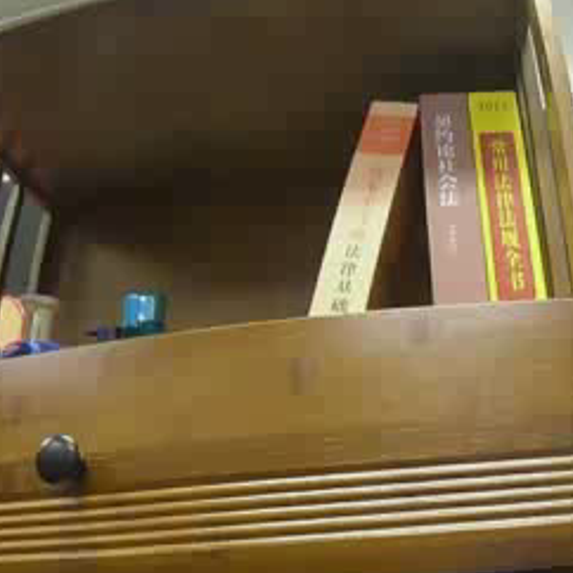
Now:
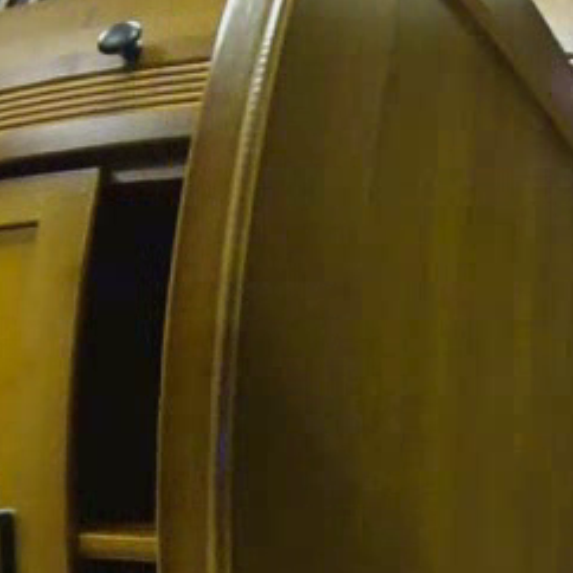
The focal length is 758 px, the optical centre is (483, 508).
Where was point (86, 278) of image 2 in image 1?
out of view
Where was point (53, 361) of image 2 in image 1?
out of view
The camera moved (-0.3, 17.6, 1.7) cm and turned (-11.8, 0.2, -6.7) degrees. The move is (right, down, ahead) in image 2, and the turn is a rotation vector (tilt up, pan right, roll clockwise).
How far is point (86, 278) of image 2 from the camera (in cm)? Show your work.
Same point in image 1: out of view, so can't triangulate
Estimated depth ≈ 34.7 cm
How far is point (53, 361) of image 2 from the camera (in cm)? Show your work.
Same point in image 1: out of view, so can't triangulate
Estimated depth ≈ 34.9 cm
